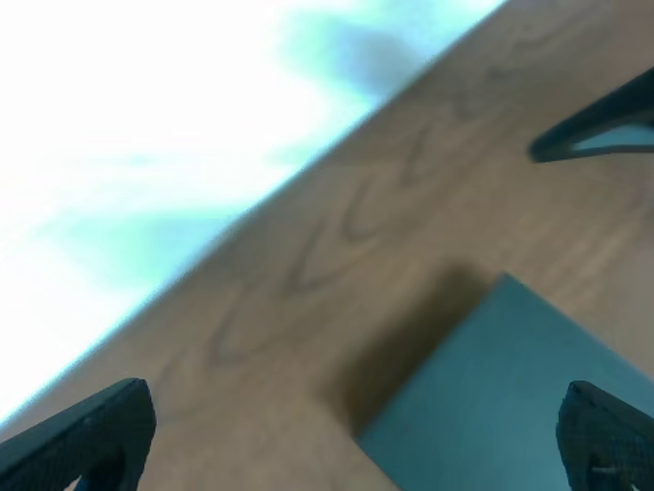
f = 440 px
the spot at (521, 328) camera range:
37.6 cm
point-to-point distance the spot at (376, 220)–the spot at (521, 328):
22.0 cm
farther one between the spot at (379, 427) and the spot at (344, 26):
the spot at (344, 26)
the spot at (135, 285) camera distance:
50.8 cm
